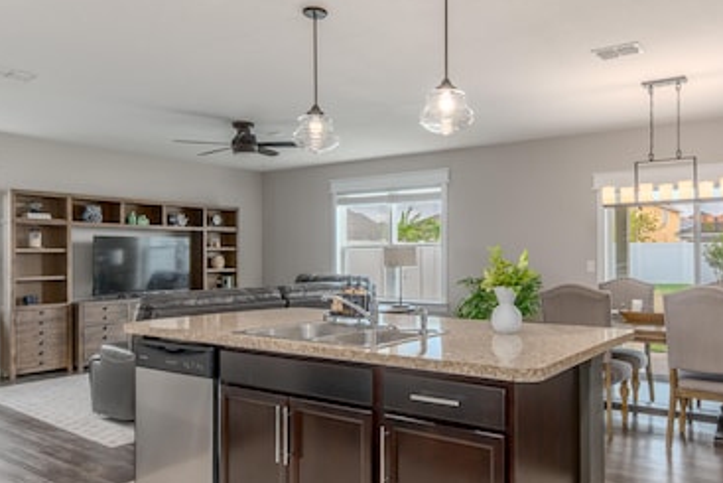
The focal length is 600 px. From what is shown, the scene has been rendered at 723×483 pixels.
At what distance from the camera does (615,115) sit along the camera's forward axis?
536cm

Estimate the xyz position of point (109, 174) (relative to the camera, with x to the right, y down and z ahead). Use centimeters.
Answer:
(-304, -82, 781)

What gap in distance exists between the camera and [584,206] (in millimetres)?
6202

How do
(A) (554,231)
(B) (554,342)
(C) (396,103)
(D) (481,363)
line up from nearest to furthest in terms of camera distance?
(D) (481,363)
(B) (554,342)
(C) (396,103)
(A) (554,231)

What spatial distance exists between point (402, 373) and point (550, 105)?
12.1ft

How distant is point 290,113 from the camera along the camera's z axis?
18.7 ft

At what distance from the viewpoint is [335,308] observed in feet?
10.3

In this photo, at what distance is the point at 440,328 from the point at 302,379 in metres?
0.76

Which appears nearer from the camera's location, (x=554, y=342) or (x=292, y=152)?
(x=554, y=342)

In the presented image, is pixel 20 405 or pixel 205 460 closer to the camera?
pixel 205 460

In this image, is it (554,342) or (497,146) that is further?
(497,146)

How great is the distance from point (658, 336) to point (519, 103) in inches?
89.6

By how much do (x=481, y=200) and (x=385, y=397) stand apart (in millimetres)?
5152

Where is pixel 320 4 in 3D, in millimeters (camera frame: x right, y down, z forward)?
(-200, -1238, 3221)

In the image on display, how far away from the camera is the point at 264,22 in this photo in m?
3.51

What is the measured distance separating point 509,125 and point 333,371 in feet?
13.8

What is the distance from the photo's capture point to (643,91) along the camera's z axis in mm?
4571

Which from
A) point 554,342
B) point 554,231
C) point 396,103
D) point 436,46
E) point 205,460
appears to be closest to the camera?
point 554,342

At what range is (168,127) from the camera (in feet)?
20.9

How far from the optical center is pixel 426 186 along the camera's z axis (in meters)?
7.61

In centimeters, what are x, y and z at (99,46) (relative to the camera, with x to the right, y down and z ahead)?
(-162, -122, 403)

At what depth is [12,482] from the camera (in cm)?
364

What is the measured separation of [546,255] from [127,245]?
4.99 meters
